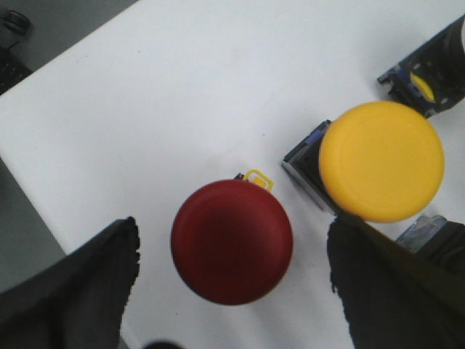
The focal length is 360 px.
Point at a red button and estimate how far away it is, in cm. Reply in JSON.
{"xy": [231, 234], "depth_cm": 10.9}
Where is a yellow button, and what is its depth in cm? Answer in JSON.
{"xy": [381, 154], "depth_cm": 11.0}
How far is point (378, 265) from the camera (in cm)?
9.1
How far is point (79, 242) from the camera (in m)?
0.183
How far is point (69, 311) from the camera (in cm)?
7.4
